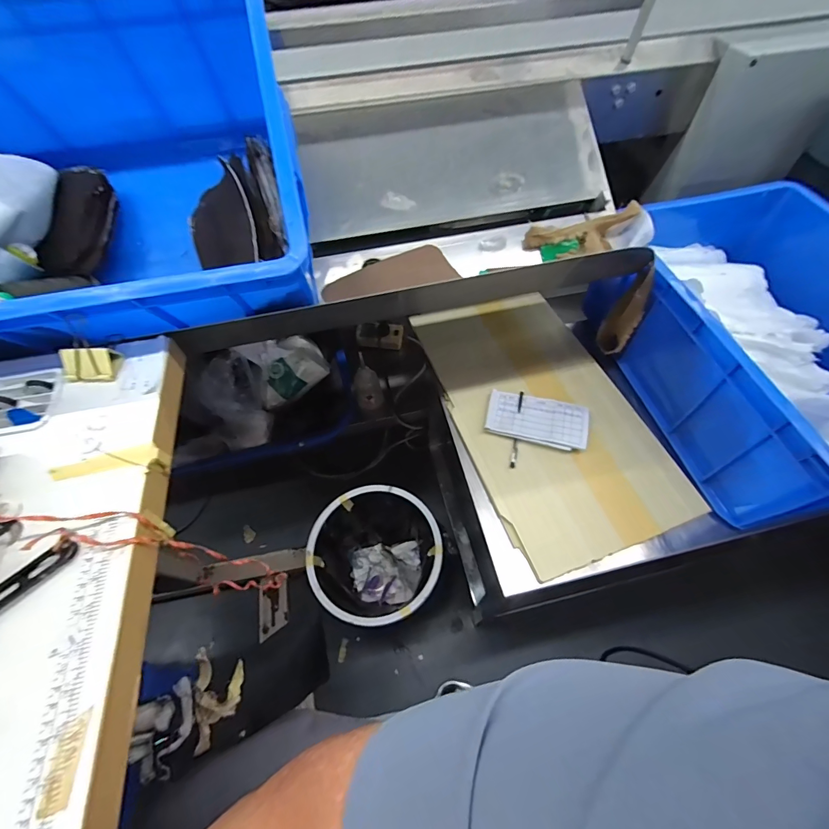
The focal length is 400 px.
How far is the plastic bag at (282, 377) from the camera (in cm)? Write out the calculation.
Edge pixels: (261, 399), (329, 363)
True size ≈ 15.2 cm
Size in the image = √((329 − 261)² + (399 − 363)²) = 77 px
Depth = focal length × true size / size in the image = 400 × 15.2 / 77 = 79.0 cm
